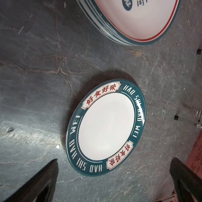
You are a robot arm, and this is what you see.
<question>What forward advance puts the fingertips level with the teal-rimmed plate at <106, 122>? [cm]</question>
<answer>Around 11.3 centimeters to go.</answer>
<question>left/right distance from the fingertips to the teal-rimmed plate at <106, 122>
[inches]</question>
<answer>About 0.6 inches left, I think.</answer>
